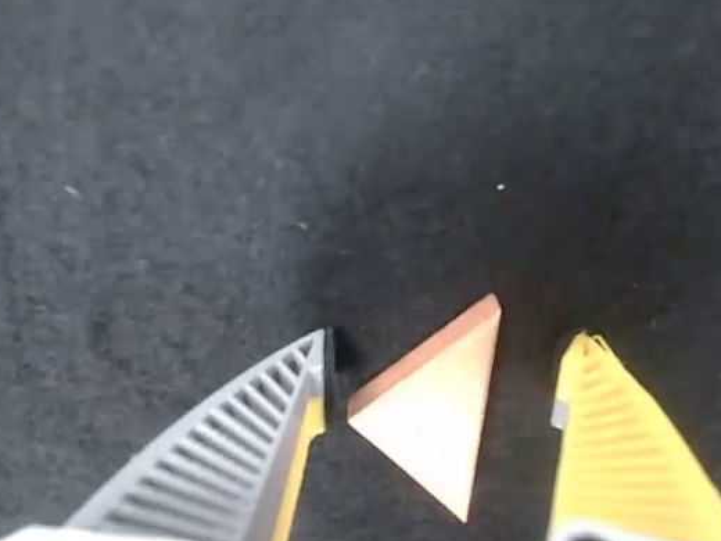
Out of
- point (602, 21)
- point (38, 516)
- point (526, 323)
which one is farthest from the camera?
point (38, 516)

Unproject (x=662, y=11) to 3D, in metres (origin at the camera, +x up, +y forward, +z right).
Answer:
(0.032, 0.076, 0.037)

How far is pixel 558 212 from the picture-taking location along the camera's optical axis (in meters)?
0.090

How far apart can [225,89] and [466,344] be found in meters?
0.052

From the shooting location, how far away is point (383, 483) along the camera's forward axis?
11.8 centimetres

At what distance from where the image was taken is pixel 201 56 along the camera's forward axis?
79mm

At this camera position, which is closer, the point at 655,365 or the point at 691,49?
the point at 691,49

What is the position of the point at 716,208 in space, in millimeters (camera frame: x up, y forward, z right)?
(9, 89, 50)

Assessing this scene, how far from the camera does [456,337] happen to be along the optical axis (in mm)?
98

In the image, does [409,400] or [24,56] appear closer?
[24,56]

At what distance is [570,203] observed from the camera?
0.089 metres

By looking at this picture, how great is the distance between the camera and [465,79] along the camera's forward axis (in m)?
0.081

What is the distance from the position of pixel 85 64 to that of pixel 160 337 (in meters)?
0.043

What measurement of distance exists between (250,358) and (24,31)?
0.184 ft

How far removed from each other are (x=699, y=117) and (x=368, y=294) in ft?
0.169

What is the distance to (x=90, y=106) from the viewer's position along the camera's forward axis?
83 millimetres

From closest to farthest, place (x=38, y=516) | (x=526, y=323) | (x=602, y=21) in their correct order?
(x=602, y=21)
(x=526, y=323)
(x=38, y=516)

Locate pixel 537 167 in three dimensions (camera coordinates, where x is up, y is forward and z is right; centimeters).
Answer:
(1.4, 8.7, 2.4)

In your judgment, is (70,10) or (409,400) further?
(409,400)

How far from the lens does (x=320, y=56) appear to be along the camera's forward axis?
0.079 meters

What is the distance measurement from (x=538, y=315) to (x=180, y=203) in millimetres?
57

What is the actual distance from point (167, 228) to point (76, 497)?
0.062 meters

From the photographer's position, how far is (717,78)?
80 mm
